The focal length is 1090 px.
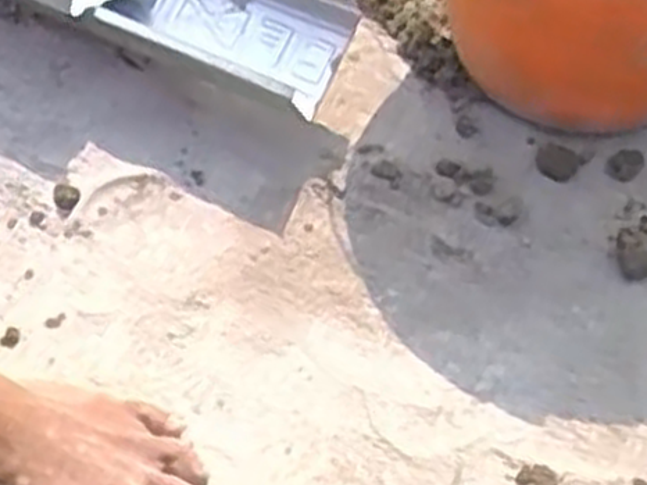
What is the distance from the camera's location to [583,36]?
566mm

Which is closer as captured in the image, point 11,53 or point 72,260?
point 72,260

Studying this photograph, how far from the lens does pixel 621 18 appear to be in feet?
1.784

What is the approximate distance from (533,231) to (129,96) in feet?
0.842

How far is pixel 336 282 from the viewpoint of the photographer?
59.5cm

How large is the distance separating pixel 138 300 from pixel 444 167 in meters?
0.190

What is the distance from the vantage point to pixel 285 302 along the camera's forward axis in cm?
58.9

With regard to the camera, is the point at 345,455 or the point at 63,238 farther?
the point at 63,238

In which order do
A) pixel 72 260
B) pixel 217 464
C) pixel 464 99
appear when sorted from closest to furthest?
pixel 217 464
pixel 72 260
pixel 464 99

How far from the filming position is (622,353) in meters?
0.571

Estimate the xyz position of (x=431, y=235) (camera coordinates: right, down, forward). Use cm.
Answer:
(6.1, -0.4, 60.9)

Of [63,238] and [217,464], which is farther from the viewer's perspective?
[63,238]

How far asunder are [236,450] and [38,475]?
9.9 cm

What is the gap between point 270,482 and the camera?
20.98 inches

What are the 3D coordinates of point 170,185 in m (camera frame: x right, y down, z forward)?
(-0.087, -0.033, 0.635)

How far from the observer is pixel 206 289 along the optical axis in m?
0.594

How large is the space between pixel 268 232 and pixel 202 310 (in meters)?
0.059

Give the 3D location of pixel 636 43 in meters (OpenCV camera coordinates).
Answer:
(0.167, -0.106, 0.566)

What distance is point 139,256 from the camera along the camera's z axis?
1.997ft

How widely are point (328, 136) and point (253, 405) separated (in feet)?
0.568

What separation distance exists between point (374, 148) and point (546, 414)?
0.626 ft

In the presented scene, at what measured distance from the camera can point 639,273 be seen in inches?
23.34

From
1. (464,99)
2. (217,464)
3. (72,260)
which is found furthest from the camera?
(464,99)
